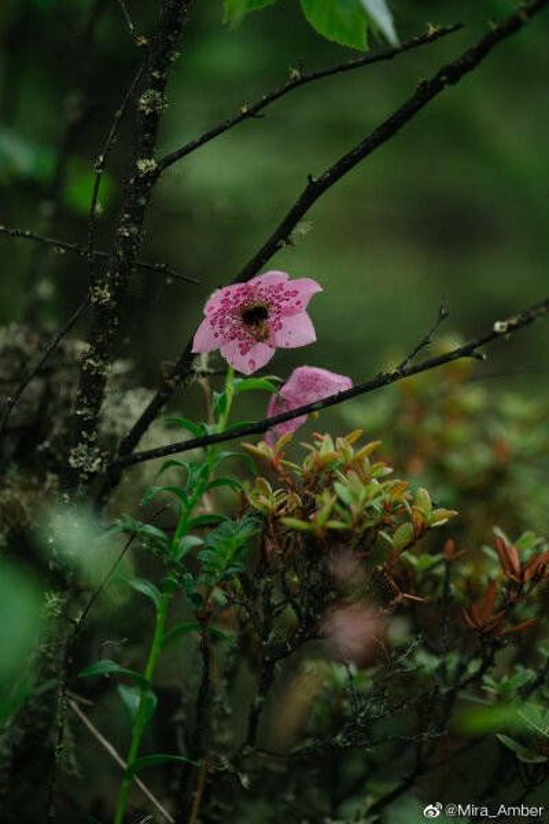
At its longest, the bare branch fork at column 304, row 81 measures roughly 0.181 metres.
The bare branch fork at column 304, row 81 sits 0.452 metres from the camera.
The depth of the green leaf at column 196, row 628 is 0.512 metres.
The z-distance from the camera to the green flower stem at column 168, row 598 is 0.489 metres.
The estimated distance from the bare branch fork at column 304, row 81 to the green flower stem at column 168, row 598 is 0.302 metres.
